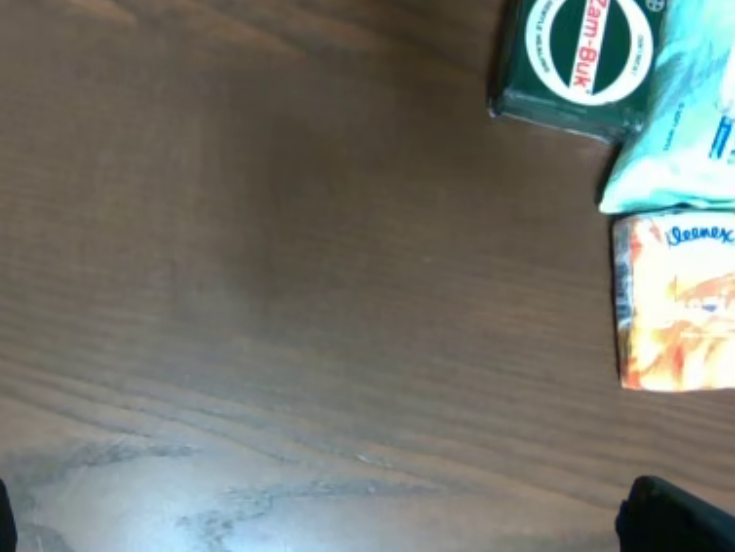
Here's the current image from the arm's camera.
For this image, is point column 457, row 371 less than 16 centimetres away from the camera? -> no
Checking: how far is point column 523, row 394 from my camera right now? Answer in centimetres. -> approx. 28.6 centimetres
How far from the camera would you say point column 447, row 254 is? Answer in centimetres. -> approx. 28.8 centimetres
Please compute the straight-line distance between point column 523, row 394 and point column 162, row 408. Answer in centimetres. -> approx. 15.9 centimetres
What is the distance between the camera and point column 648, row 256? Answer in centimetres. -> approx. 27.2 centimetres
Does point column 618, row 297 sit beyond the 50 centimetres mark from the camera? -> no
